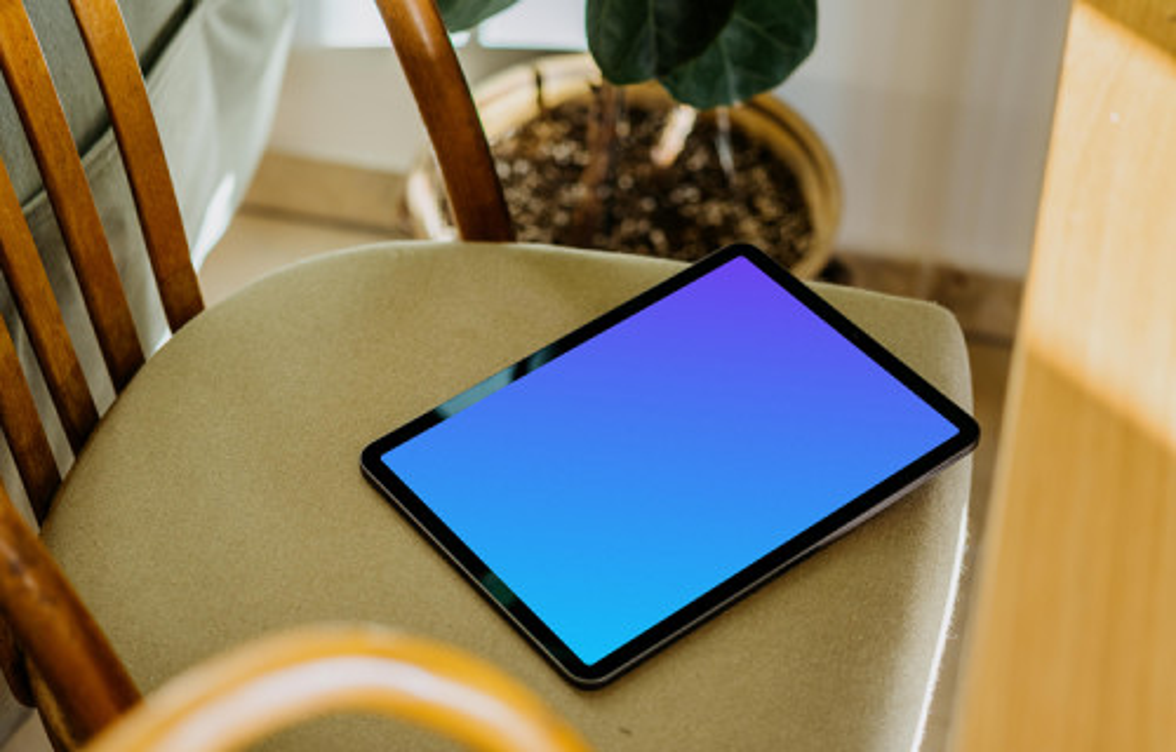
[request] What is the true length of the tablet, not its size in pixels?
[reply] Estimated 250 mm.
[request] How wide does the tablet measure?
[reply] 155 mm wide.
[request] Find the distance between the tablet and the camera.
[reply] 1042 mm or so.
